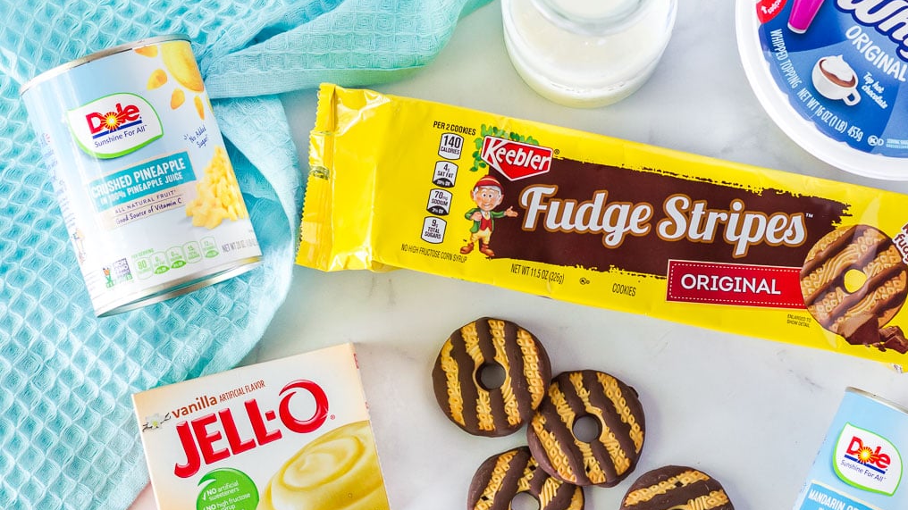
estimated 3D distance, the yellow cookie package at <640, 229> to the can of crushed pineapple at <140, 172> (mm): 240
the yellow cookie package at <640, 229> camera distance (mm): 550
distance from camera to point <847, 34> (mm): 545
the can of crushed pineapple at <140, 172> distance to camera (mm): 507
